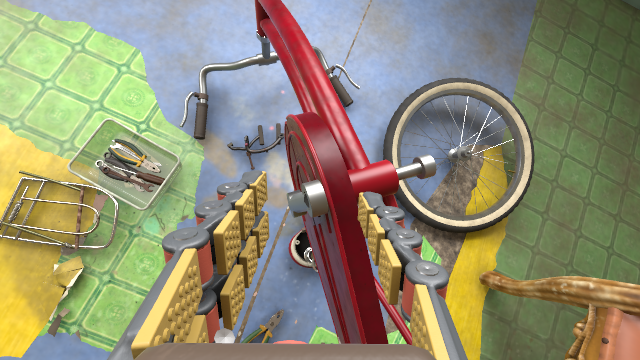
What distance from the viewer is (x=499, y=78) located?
1.126 meters

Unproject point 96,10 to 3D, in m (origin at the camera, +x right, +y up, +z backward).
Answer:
(-0.682, 0.517, -0.914)

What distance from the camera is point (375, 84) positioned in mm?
1032

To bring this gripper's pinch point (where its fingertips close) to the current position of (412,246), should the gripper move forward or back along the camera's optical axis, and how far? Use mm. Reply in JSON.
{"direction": "back", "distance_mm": 43}

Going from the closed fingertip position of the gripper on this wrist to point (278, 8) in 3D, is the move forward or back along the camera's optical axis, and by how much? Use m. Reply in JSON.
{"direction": "forward", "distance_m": 0.356}

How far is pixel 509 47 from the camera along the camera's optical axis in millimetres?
1161

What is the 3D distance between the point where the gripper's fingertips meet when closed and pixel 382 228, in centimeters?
4.4

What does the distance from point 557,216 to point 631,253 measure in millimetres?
319

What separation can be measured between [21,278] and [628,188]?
197.2 cm

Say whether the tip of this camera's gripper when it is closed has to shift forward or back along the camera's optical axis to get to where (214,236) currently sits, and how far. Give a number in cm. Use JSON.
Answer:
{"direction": "back", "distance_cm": 6.1}

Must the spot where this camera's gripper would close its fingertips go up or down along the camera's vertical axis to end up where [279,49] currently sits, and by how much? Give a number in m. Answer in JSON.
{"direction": "up", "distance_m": 0.277}

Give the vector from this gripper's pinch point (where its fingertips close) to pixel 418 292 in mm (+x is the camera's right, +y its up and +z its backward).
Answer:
(36, -14, 72)

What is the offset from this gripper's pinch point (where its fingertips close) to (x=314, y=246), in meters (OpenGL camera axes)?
(-0.003, -0.069, -0.241)

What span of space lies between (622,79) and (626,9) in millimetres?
356

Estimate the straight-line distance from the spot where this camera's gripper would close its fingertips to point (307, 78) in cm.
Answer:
30.8

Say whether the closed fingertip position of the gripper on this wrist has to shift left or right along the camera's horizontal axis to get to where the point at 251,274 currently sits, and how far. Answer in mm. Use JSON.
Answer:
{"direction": "left", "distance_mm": 29}

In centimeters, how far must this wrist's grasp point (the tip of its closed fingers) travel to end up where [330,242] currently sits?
13.3

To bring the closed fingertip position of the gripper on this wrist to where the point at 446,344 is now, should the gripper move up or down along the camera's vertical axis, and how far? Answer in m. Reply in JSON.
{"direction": "down", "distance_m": 0.020}

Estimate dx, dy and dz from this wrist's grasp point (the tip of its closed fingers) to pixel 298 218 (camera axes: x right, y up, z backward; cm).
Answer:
(-6.1, -9.4, -73.6)

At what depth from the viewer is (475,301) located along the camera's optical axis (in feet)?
3.114
